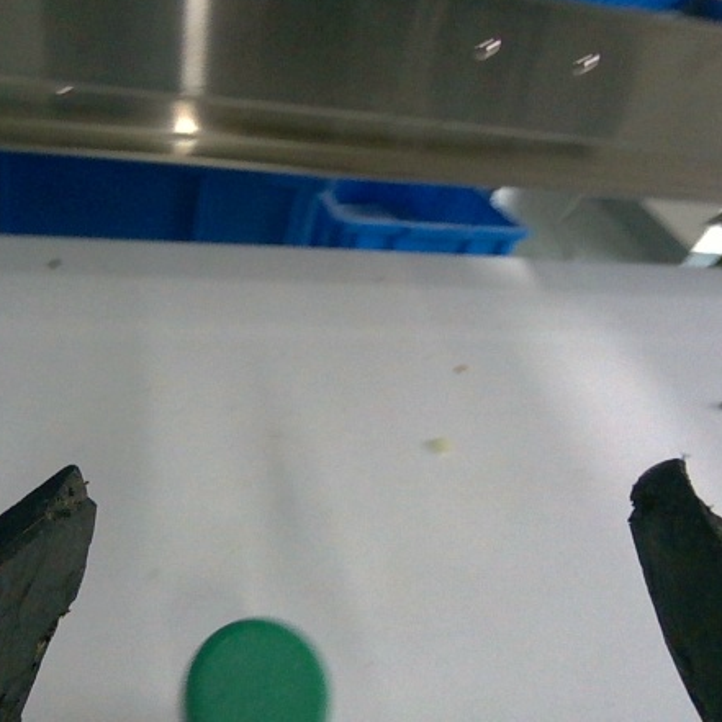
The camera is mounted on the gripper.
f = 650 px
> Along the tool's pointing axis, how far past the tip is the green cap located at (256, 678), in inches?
About 0.8 inches
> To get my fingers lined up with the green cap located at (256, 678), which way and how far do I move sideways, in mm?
Left 20 millimetres
